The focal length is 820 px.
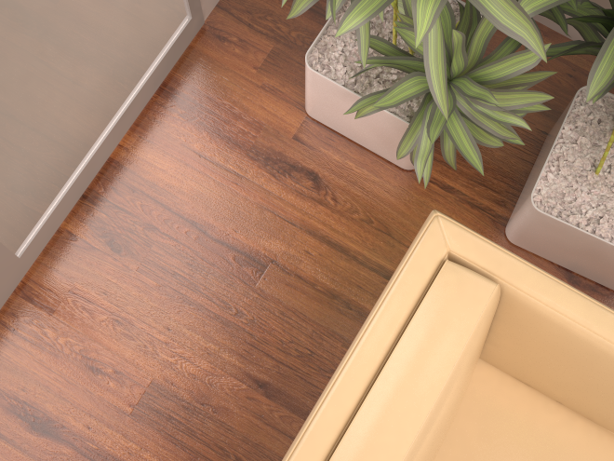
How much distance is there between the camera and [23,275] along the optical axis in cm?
250

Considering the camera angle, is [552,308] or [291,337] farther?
[291,337]

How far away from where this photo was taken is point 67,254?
255 centimetres

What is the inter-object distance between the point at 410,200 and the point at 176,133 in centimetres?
78

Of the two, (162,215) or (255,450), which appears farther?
(162,215)

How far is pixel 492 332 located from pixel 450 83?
642 millimetres

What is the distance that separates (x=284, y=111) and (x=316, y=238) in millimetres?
444

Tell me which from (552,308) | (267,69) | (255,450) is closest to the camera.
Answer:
(552,308)

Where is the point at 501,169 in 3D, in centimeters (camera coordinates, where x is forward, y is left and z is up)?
(264, -63, 19)

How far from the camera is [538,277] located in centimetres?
171

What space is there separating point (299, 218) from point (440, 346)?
3.42 feet

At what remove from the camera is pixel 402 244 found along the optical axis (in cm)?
256

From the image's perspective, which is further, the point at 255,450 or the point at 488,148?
the point at 488,148

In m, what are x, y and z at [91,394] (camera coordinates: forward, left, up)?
(2.41, 0.64, -0.48)

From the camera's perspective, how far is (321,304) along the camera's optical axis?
2.50m

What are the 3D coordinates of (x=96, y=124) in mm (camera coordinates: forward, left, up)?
(2452, 616, 307)

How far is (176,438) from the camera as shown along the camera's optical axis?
238cm

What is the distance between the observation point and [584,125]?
2.36 m

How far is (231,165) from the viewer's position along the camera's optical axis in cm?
264

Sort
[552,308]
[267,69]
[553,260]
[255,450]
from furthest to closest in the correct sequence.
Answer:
[267,69], [553,260], [255,450], [552,308]

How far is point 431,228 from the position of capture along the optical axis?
1.74 metres

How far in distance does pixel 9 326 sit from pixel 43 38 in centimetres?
93

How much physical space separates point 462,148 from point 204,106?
953 mm
